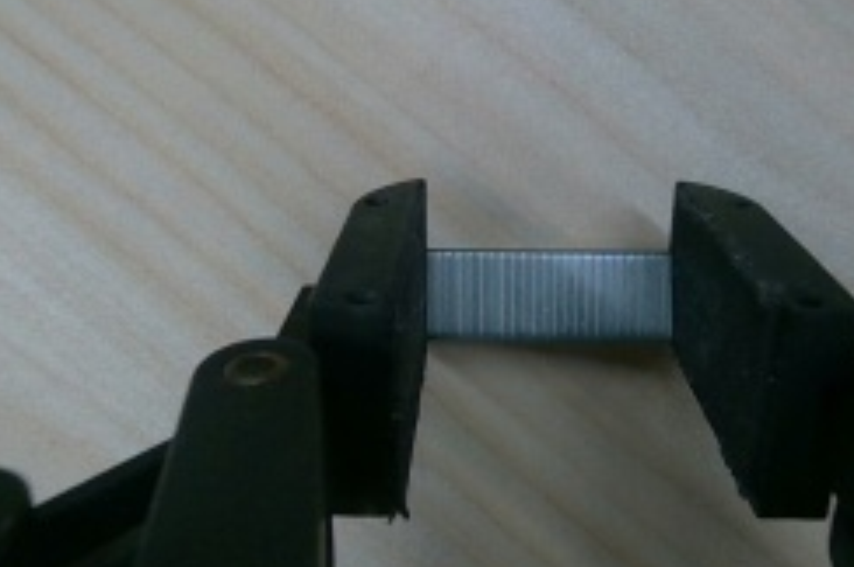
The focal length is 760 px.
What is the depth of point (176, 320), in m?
0.115
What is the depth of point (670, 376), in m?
0.111
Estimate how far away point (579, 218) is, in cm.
11.4
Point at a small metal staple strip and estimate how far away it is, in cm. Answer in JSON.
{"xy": [505, 295], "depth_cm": 9.2}
